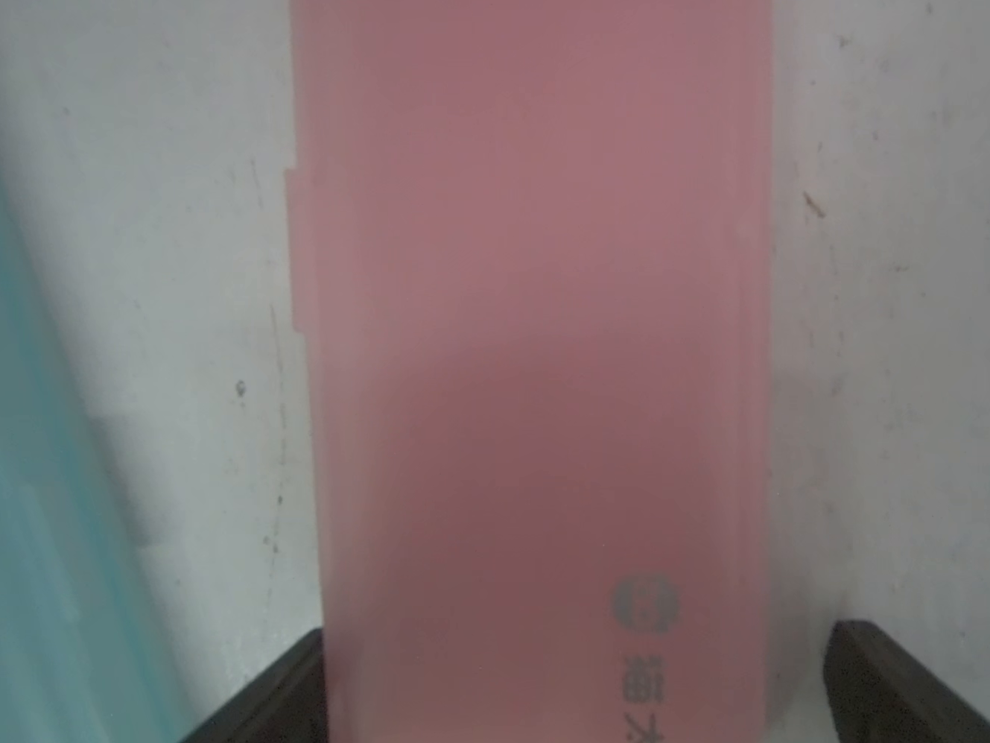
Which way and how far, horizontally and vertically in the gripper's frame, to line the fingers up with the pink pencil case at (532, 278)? left by 6 mm, up by 58 mm
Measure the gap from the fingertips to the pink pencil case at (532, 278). 63 mm
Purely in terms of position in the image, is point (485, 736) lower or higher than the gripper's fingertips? lower
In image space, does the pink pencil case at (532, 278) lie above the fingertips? yes
